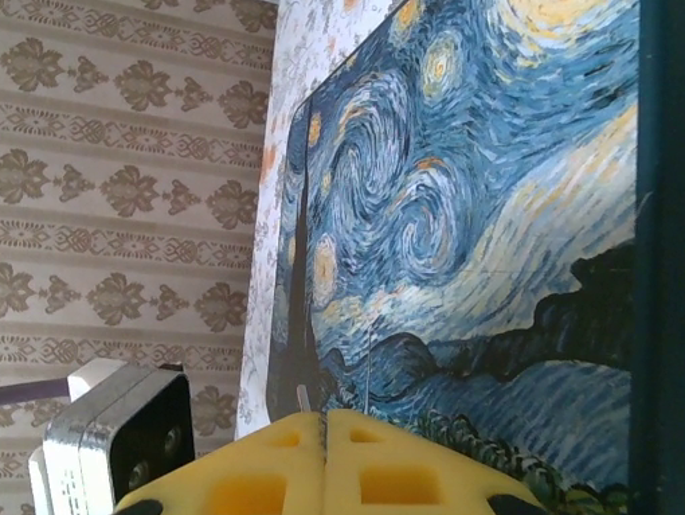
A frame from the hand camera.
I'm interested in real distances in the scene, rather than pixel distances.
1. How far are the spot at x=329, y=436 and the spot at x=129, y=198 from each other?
Just about 66.3cm.
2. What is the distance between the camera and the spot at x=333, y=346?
The camera is 15.5cm from the spot at x=333, y=346.
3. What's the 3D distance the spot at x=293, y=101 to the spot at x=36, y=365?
About 45.6cm, straight-line.
